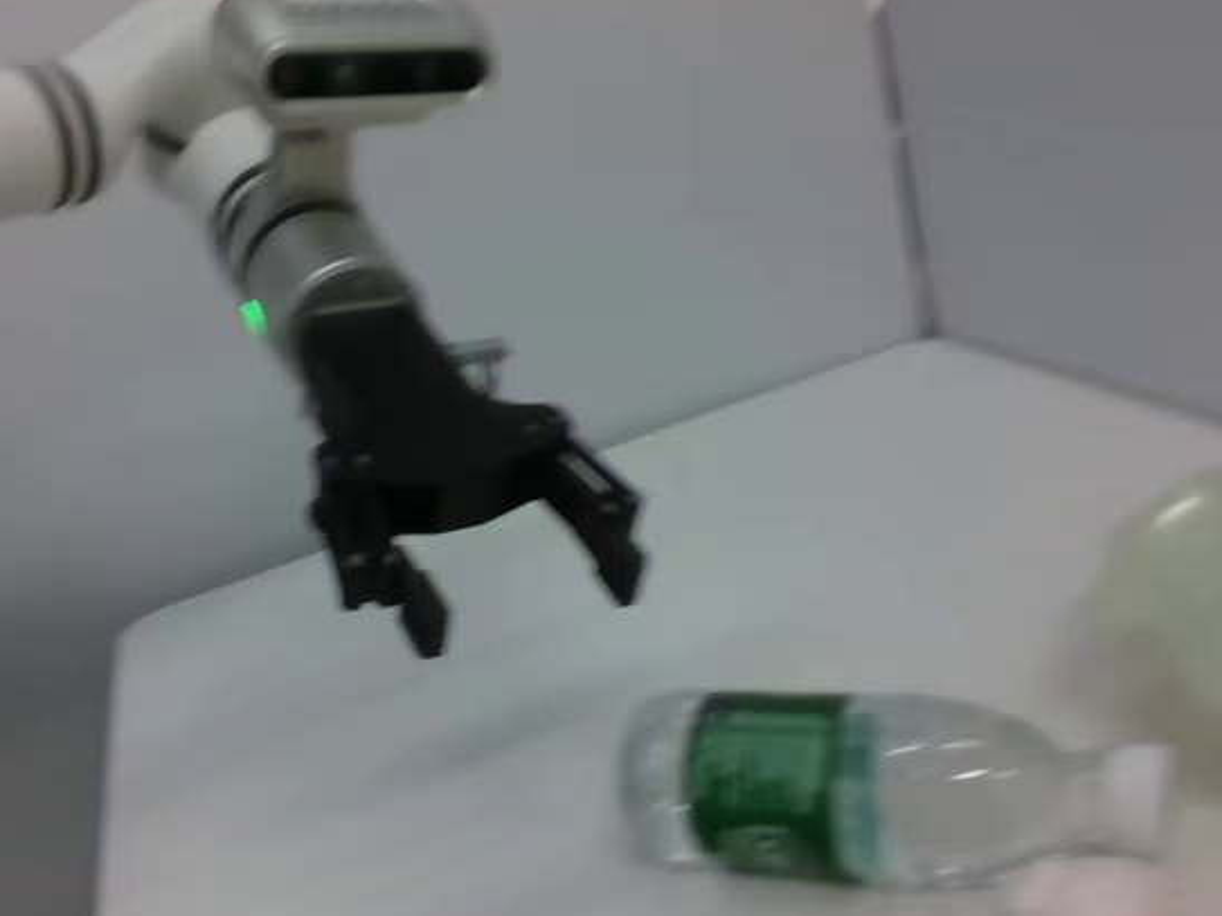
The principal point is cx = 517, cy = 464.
Estimate the camera-relative 3D coordinates of the green label. Units: mm. Axes: x right, y down, z forward. (87, 106, 452)
Assuming the axes x right, y down, z forward, what is the location of the bottle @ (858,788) in mm relative to the camera? (110, 105, 442)
